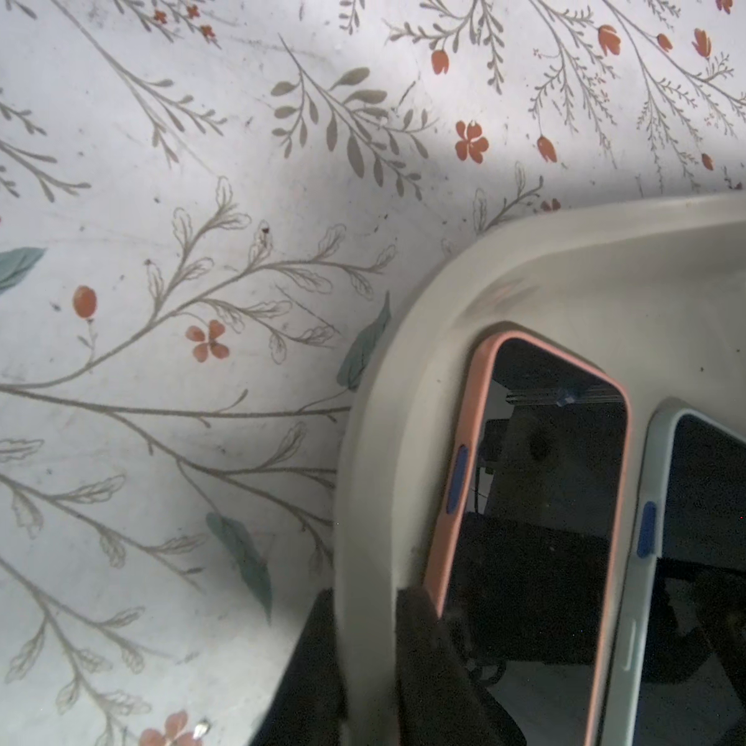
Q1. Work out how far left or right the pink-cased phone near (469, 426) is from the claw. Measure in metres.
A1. Probably 0.034 m right.

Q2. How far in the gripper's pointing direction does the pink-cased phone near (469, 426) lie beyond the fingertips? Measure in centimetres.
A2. 5.4 cm forward.

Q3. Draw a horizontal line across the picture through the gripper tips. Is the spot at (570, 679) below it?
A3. Yes.

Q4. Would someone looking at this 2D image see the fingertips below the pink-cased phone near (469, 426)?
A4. Yes.

